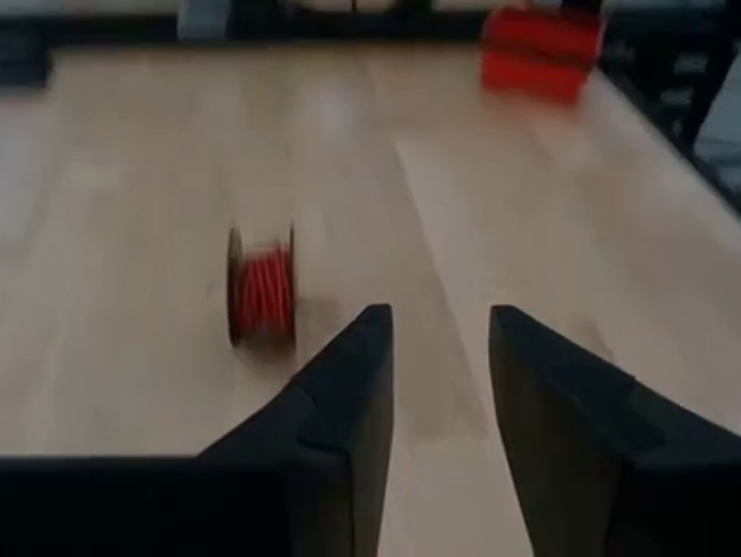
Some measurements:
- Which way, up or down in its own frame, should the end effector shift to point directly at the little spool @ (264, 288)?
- Down.
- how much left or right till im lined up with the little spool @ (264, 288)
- Left 8 cm.
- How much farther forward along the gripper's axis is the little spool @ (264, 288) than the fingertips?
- Approximately 20 cm.
